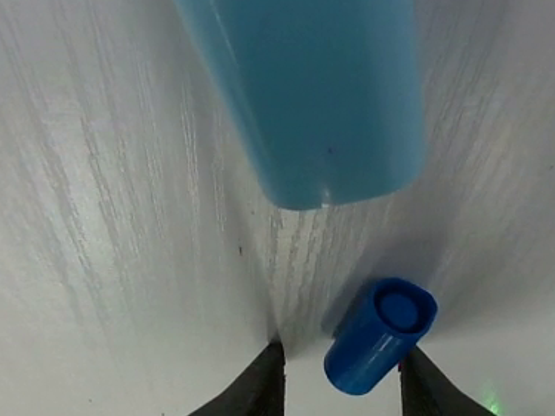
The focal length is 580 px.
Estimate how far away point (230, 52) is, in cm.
6.0
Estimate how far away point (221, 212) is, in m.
0.103
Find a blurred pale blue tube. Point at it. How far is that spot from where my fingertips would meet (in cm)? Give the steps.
Where the fingertips would meet: at (340, 356), depth ≈ 14.9 cm
Blurred pale blue tube: at (307, 52), depth ≈ 6.0 cm
Ahead = object depth − fingertip depth = 6.0 − 14.9 = -8.9 cm
Right of the fingertips ≈ -0.2 cm
Down from the fingertips ≈ -4.4 cm
Total distance = √(ahead² + right² + down²) = √((-8.9)² + (-0.2)² + (-4.4)²) = 9.9 cm
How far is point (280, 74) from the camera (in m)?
0.062
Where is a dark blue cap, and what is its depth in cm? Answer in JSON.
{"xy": [378, 335], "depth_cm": 12.6}
